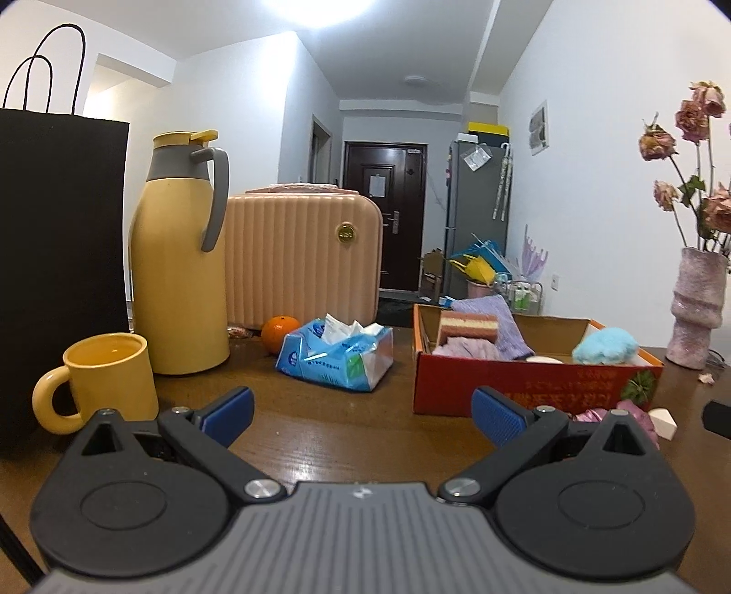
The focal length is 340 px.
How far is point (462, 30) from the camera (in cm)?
209.6
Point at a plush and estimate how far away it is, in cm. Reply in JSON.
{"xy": [610, 345], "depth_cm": 34.3}
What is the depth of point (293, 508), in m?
0.05
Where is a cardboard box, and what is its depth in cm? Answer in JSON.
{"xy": [445, 384], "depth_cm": 33.7}
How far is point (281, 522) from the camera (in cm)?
4.9
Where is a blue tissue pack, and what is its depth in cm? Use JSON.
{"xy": [354, 363], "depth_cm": 39.1}
